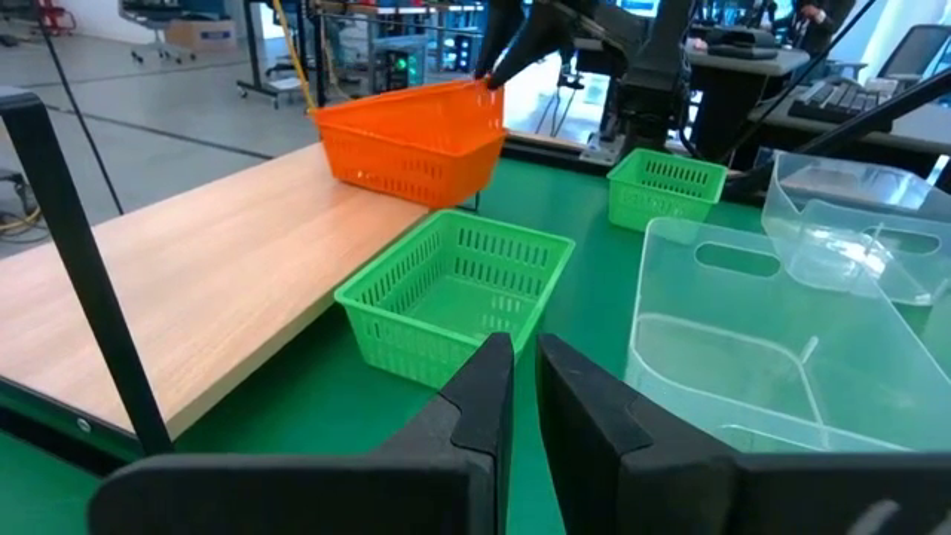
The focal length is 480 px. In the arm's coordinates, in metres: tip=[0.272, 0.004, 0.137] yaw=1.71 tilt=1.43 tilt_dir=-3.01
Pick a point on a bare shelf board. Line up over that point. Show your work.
Bare shelf board: pixel (193, 268)
Spot straight below the gripper: below the image
Gap right in the image ≈ -0.177 m
Gap up in the image ≈ 0.171 m
Image right, in the arm's axes = (cos(yaw), sin(yaw)) = (cos(1.71), sin(1.71)) = (-0.139, 0.990)
Image up, in the arm's axes = (-sin(yaw), cos(yaw)) = (-0.990, -0.139)
Move = gap right × image right + gap up × image up = -0.177 × (-0.139, 0.990) + 0.171 × (-0.990, -0.139) = (-0.145, -0.199) m
New position = tip + move = (0.272, 0.004) + (-0.145, -0.199) = (0.127, -0.195) m
Distance to move = √((-0.145)² + (-0.199)²) = 0.246 m
Lined up to begin with (within 0.02 m)? 0.246 ≥ 0.02, so no
